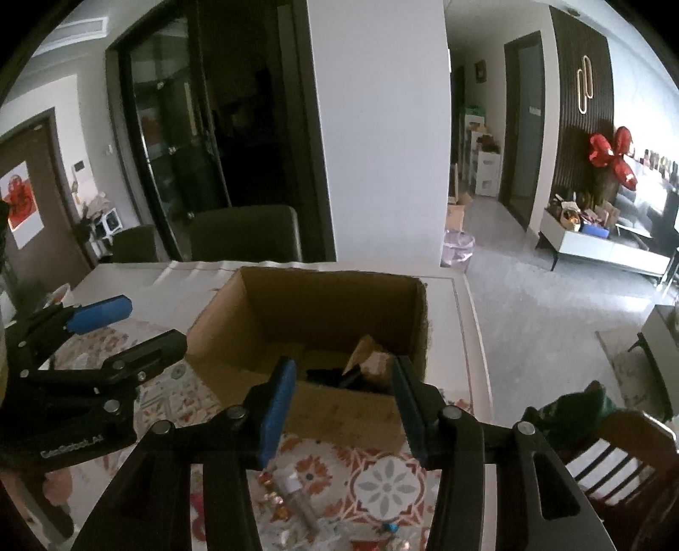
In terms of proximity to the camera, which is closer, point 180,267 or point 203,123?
point 180,267

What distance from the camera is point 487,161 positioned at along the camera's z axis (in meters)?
2.587

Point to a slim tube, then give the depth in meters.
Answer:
(297, 496), 0.220 meters

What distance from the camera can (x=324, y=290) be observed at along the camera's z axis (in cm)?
31.1

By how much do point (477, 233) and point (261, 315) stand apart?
7.565 feet

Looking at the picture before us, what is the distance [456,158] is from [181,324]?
3641 mm

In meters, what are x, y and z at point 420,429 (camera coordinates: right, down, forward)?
(0.024, 0.042, 0.070)

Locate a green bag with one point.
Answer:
[577,407]

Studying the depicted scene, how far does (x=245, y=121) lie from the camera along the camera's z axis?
47.71 inches

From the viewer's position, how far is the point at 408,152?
106.2 cm

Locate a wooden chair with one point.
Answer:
(624, 458)

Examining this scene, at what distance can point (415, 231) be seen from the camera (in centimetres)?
132.8

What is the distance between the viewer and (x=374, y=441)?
23.9cm

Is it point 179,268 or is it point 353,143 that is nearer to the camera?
point 179,268

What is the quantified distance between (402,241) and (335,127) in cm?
69.6

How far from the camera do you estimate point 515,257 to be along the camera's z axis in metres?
1.806

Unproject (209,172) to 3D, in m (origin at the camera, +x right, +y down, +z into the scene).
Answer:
(-0.846, -0.757, 1.375)

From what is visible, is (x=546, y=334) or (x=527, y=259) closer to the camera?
(x=546, y=334)

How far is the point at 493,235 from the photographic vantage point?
2.102 m

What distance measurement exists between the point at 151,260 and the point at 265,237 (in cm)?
48.2
